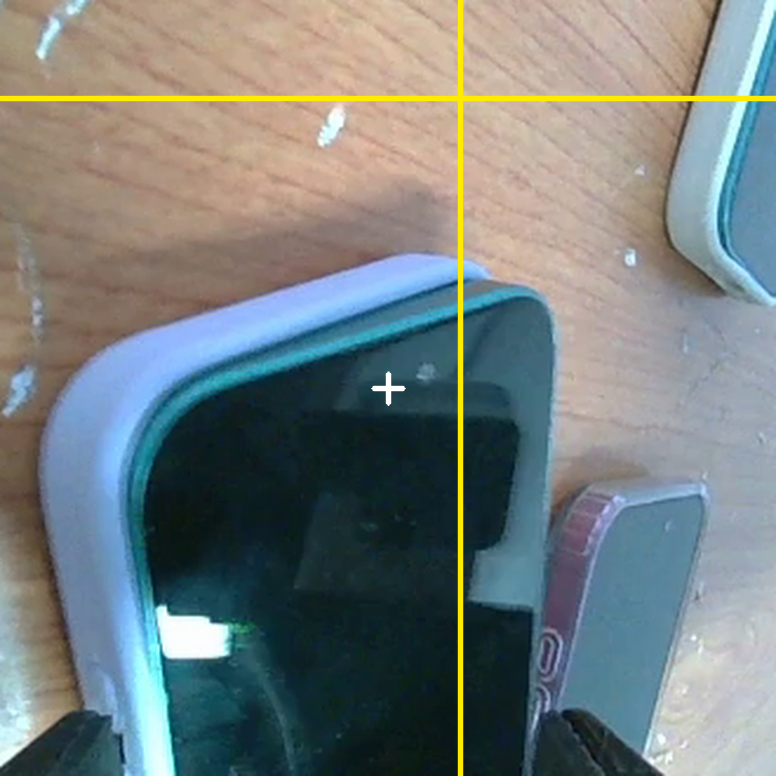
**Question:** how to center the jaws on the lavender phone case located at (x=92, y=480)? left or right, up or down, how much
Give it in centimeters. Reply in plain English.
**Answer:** To line the gripper up with the lavender phone case located at (x=92, y=480), it should move 2.2 centimetres to the left and 3.1 centimetres up.

